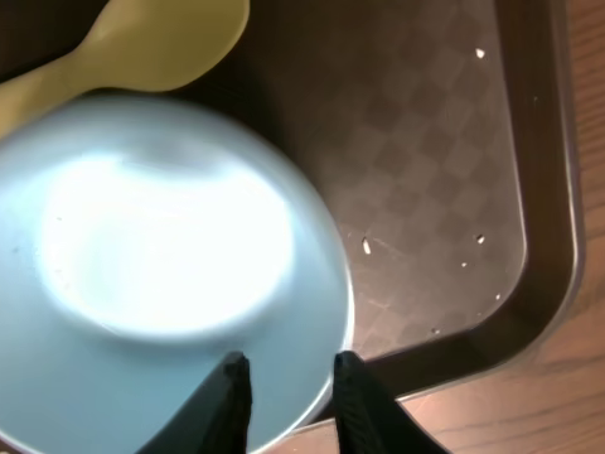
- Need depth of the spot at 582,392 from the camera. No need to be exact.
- Estimated at 21cm.
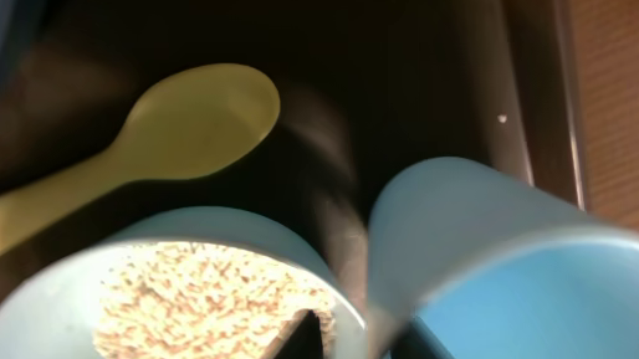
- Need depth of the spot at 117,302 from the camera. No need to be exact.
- Estimated at 16cm.
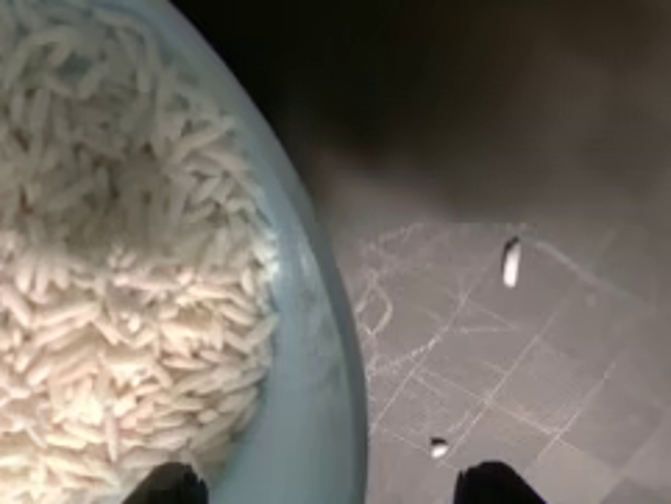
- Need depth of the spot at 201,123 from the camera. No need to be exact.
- Estimated at 11cm.
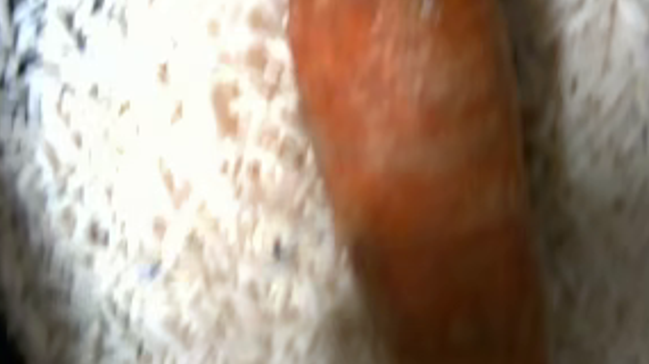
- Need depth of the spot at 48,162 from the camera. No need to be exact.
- Estimated at 12cm.
